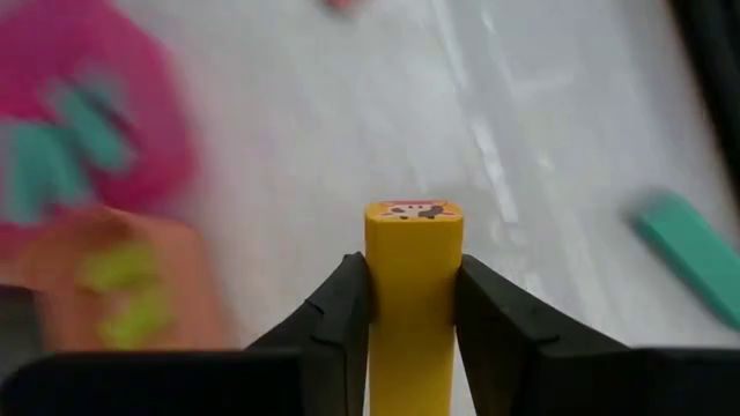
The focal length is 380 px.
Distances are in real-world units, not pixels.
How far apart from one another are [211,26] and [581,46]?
0.802 feet

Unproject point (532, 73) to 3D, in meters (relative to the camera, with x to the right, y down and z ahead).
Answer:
(0.097, -0.081, 0.224)

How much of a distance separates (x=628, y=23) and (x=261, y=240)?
0.26 metres

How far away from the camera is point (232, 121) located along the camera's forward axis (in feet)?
0.86

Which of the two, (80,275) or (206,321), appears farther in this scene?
(80,275)

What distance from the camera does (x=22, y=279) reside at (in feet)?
0.73

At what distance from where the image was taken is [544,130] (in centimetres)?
22.3

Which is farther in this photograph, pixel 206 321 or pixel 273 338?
pixel 206 321

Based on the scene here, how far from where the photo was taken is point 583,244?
8.59 inches

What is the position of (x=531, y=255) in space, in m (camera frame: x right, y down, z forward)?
(0.097, 0.028, 0.224)

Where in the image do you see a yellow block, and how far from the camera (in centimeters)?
(413, 289), 9.1 centimeters

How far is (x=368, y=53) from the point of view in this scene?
24.3 cm

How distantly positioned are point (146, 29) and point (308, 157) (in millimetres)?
160

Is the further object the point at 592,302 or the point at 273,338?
the point at 592,302

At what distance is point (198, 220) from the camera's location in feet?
0.87

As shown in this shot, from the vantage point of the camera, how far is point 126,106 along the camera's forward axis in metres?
0.25

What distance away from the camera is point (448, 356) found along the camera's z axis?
0.10 meters

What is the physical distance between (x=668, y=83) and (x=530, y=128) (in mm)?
78
